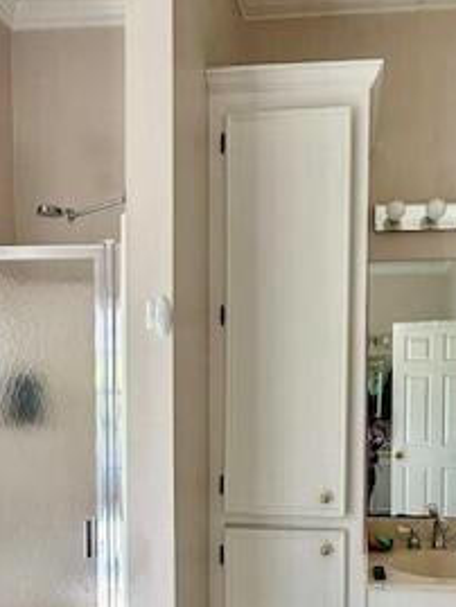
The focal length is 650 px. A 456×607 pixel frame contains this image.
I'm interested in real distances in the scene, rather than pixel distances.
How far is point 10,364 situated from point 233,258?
73cm

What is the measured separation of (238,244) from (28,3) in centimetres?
153

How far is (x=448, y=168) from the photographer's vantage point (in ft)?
8.46

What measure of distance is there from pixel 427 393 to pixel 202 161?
3.80ft

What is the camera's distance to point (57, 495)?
178cm

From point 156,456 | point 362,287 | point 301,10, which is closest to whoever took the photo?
point 156,456

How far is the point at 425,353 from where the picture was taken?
242cm

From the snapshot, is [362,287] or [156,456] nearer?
[156,456]

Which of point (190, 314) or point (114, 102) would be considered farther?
point (114, 102)

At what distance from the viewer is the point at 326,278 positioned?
2033 mm

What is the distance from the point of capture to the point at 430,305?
8.04ft

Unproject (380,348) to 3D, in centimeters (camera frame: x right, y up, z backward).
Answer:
(59, -18, -244)

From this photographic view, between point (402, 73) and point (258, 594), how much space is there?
2.03 meters

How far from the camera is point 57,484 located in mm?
1781

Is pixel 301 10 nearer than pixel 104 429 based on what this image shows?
No

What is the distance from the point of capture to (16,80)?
299 centimetres

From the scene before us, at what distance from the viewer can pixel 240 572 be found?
6.45 ft

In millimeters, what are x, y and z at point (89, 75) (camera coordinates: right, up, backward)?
(-538, 881, -2944)

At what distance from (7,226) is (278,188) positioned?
1285 mm

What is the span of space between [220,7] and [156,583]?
6.19 feet

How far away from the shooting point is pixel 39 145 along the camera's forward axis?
2.94 metres

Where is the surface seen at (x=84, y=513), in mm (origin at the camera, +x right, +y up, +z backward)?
(-390, -583, -1748)

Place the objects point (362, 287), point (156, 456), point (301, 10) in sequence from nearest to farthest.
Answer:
point (156, 456), point (362, 287), point (301, 10)
